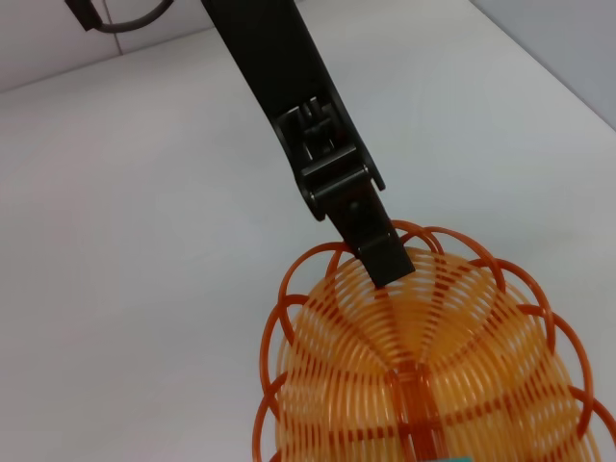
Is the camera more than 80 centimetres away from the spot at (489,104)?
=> No.
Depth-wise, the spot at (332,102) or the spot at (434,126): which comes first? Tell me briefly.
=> I'd say the spot at (332,102).
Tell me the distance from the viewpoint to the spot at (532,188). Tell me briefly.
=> 49.6 centimetres, roughly.
